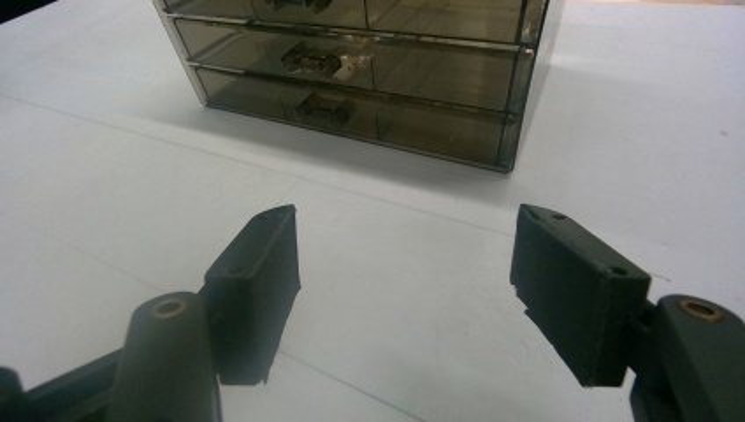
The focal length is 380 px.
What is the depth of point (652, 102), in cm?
24.0
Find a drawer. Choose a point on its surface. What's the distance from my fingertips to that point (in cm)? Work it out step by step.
Where the fingertips would meet: at (402, 232), depth ~ 11.2 cm
Drawer: at (438, 71), depth ~ 18.8 cm
Ahead = object depth - fingertip depth = 18.8 - 11.2 = 7.6 cm
Right of the fingertips ~ 2.4 cm
Down from the fingertips ~ -7.5 cm
Total distance = sqrt(ahead**2 + right**2 + down**2) = sqrt(7.6**2 + 2.4**2 + (-7.5)**2) = 10.9 cm
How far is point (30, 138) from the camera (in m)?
0.293
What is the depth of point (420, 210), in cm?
20.2
